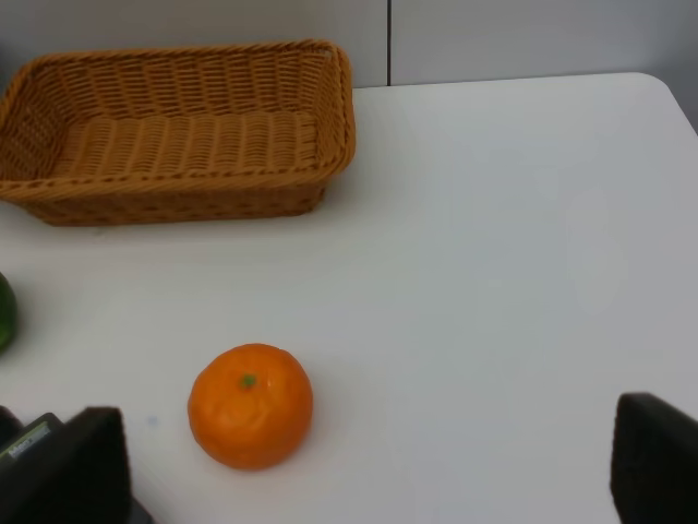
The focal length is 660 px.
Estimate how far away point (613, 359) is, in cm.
44.4
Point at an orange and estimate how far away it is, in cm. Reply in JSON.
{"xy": [251, 401], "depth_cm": 37.3}
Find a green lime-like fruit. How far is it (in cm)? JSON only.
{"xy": [8, 305], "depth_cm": 45.6}
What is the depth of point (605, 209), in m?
0.543
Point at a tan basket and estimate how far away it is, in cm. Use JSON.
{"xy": [238, 131], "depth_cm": 63.0}
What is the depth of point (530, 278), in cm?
49.5
